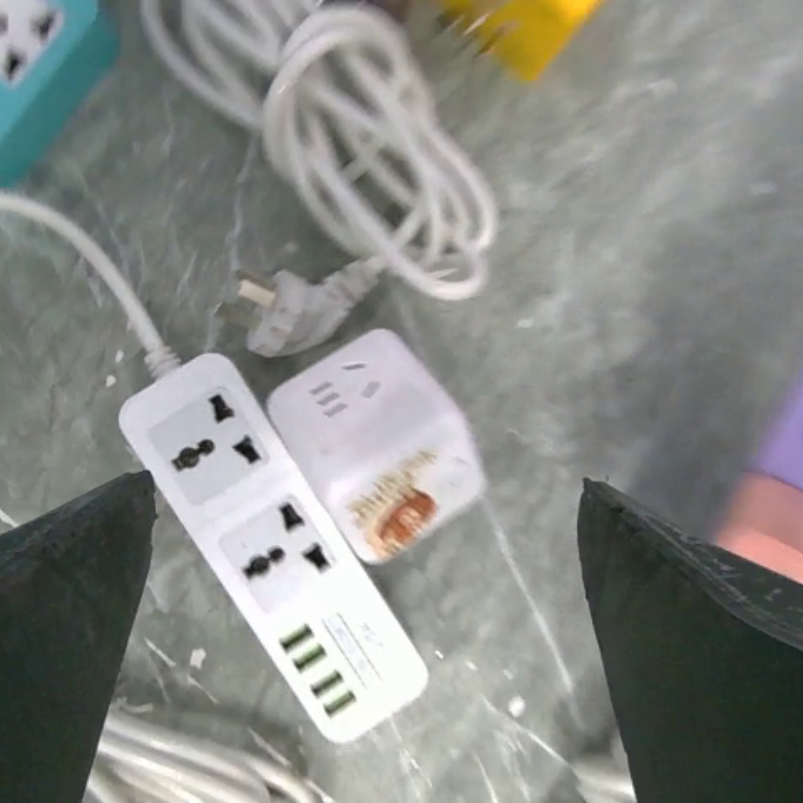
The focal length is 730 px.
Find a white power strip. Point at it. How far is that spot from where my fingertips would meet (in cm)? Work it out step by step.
Where the fingertips would meet: pixel (364, 491), depth ≈ 14.9 cm
White power strip: pixel (206, 444), depth ≈ 27.3 cm
Forward = object depth - fingertip depth = 27.3 - 14.9 = 12.4 cm
Right of the fingertips ≈ -6.5 cm
Down from the fingertips ≈ -0.3 cm
Straight-line distance = √(forward² + right² + down²) = √(12.4² + (-6.5)² + (-0.3)²) = 14.0 cm
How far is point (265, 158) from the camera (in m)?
0.307
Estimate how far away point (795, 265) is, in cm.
34.3
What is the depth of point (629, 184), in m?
0.331
